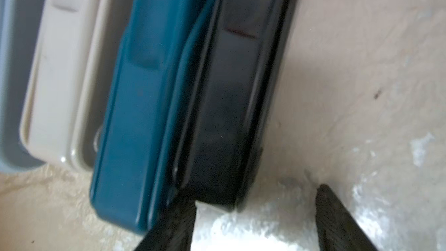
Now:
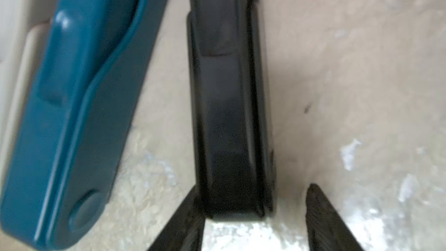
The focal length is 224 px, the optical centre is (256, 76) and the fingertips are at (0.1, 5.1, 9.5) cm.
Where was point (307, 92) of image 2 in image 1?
[379, 77]
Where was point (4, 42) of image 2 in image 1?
out of view
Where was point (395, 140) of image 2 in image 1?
out of view
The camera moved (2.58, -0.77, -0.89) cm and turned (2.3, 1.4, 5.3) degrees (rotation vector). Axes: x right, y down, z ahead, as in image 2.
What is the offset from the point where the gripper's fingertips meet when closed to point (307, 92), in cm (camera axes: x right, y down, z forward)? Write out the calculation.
In image 1: (379, 77)
Lens distortion: small
With the camera's turn undone = (379, 77) rotated by (-2.3, -1.4, -5.3) degrees = (372, 75)
Parallax in x = 372 - 307 = 65 px
Pixels from centre = 372 - 256 = 116 px
Depth = (focal length * move right - pixels from centre * move ahead) / parallax = (224 * 2.58 - 116 * (-0.89)) / 65 = (577.92 - (-103.24)) / 65 = 681.16 / 65 = 10.5 cm
Right of the camera = (x - centre x) * depth / focal length = (307 - 256) * 10.5 / 224 = 2.4 cm
Down from the camera = (y - centre y) * depth / focal length = (92 - 76) * 10.5 / 224 = 0.8 cm
Offset = (right, down, depth) - fingertips = (2.4, 0.8, 10.5) - (0.1, 5.1, 9.5) = (2.3, -4.3, 1.0) cm
Between the fingers? no
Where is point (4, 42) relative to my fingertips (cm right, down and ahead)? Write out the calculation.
In image 1: out of view, so can't triangulate
Estimated depth ~ 8.9 cm
Right of the camera = (x - centre x) * depth / focal length = (4 - 256) * 8.9 / 224 = -10.0 cm
Down from the camera = (y - centre y) * depth / focal length = (42 - 76) * 8.9 / 224 = -1.4 cm
Offset = (right, down, depth) - fingertips = (-10.0, -1.4, 8.9) - (0.1, 5.1, 9.5) = (-10.1, -6.5, -0.6) cm
Between the fingers? no
